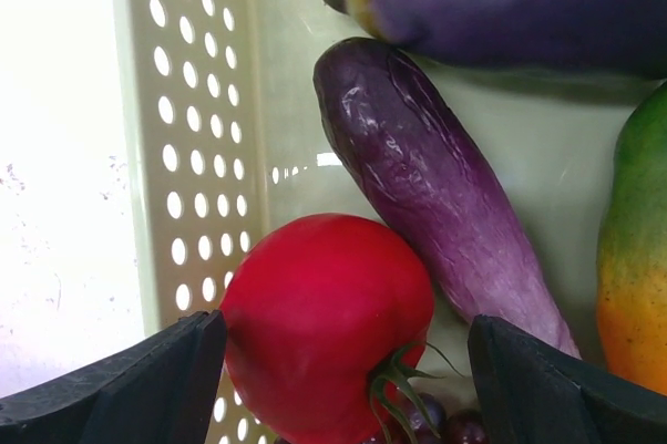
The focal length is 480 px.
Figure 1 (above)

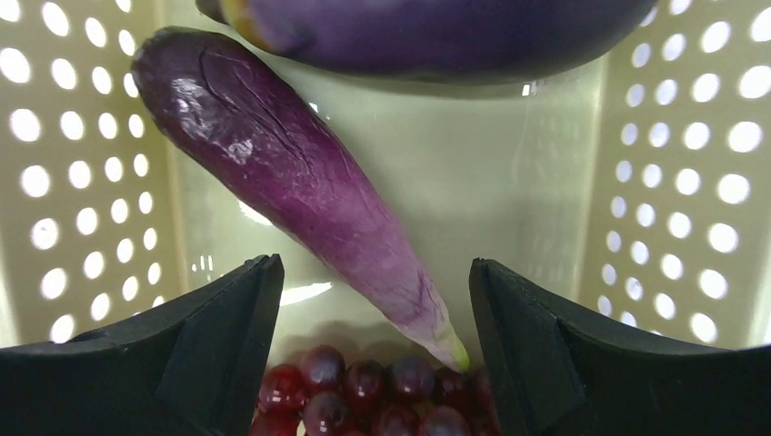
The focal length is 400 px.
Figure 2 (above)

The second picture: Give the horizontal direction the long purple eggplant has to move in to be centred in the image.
right

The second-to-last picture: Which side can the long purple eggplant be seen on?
right

